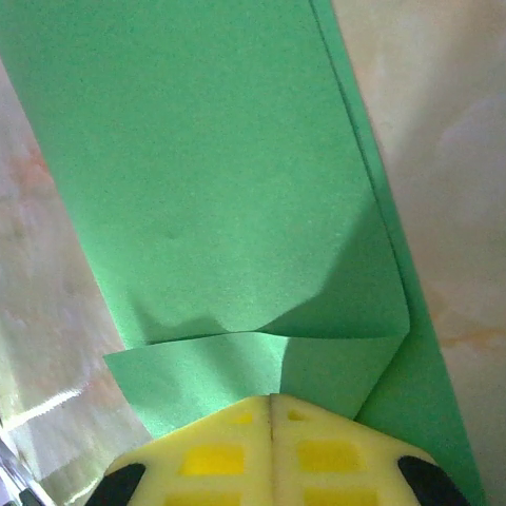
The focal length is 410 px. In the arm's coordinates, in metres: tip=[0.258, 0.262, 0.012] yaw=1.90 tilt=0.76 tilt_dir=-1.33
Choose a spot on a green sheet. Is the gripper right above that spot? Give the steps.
Green sheet: pixel (208, 144)
Spot straight below the gripper: (277, 409)
Gap right in the picture ~ -0.016 m
Gap up in the picture ~ 0.058 m
Picture right, in the arm's axes = (cos(yaw), sin(yaw)) = (cos(1.90), sin(1.90)) = (-0.323, 0.946)
Picture up, in the arm's axes = (-sin(yaw), cos(yaw)) = (-0.946, -0.323)
Move = gap right * picture right + gap up * picture up = -0.016 * (-0.323, 0.946) + 0.058 * (-0.946, -0.323) = (-0.050, -0.034) m
New position = tip + move = (0.258, 0.262) + (-0.050, -0.034) = (0.208, 0.228) m
Distance to move = sqrt((-0.050)**2 + (-0.034)**2) = 0.060 m
Lined up (within 0.02 m)? 0.060 >= 0.02, so no
